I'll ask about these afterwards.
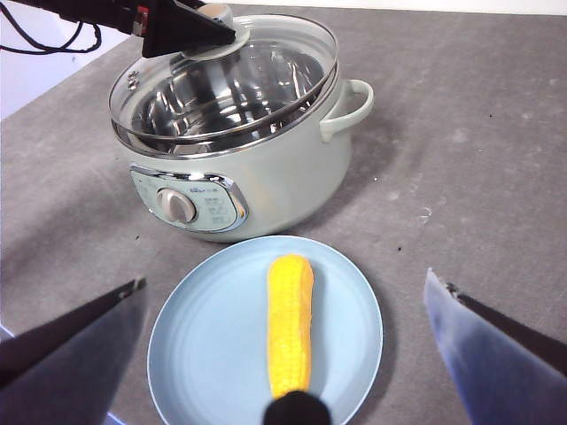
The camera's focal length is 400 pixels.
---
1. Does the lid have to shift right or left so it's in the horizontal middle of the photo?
Right.
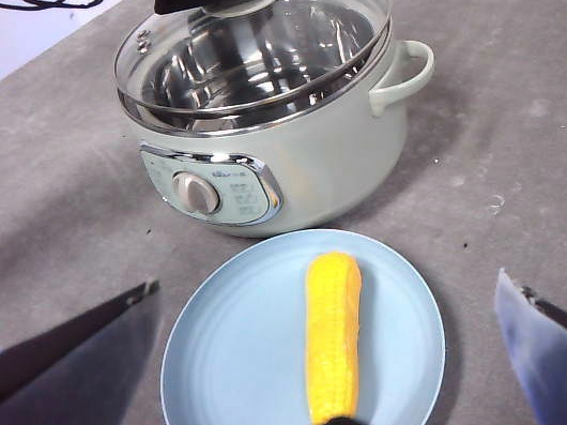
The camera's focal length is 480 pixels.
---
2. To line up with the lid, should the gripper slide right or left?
Left.
